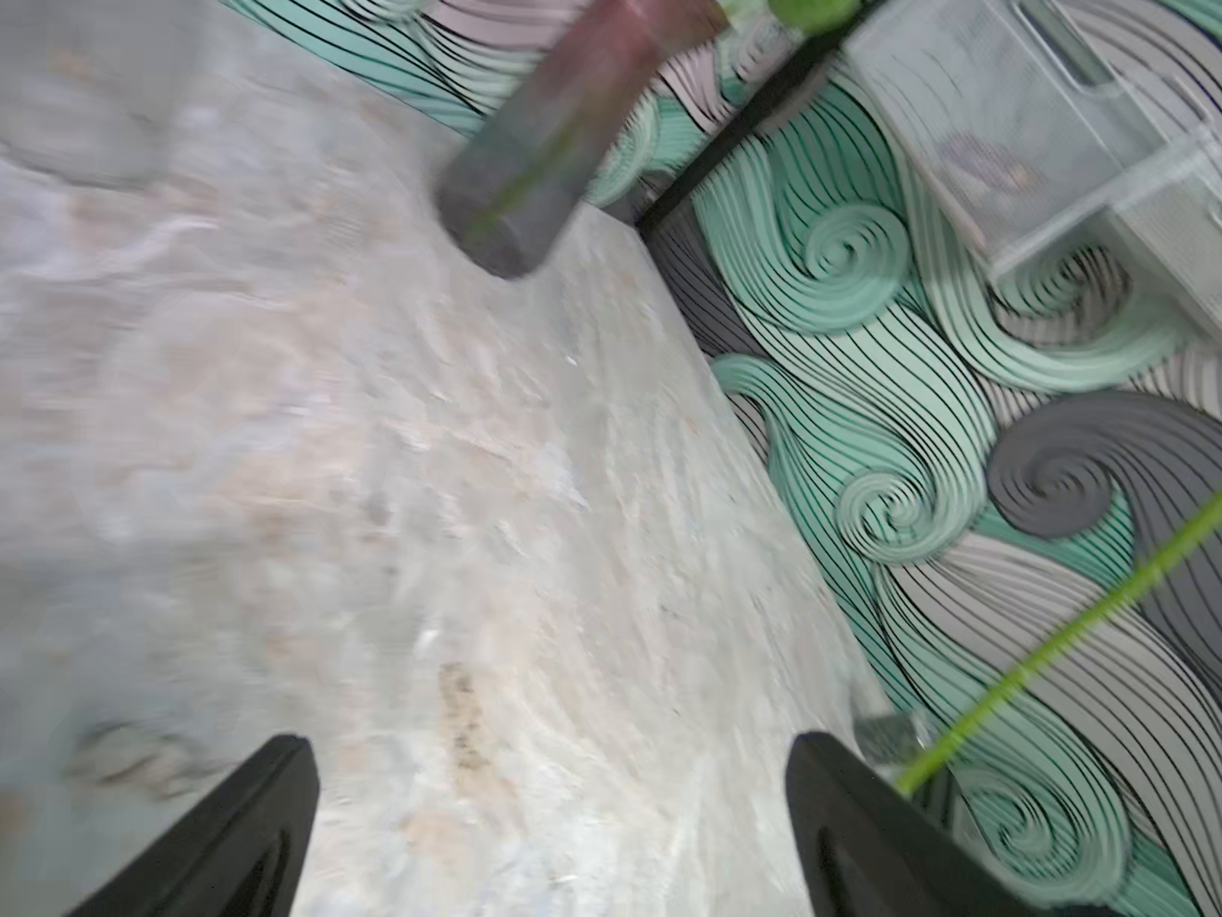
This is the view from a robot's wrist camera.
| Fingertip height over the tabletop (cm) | 13.3 |
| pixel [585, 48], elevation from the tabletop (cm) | 14.9 |
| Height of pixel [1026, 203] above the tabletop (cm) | 32.1 |
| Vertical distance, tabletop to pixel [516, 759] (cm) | 0.0 |
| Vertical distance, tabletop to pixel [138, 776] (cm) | 0.0 |
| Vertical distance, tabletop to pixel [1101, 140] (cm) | 37.9 |
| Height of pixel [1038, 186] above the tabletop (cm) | 33.3 |
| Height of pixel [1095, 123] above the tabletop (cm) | 38.3 |
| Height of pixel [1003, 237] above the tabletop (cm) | 29.6 |
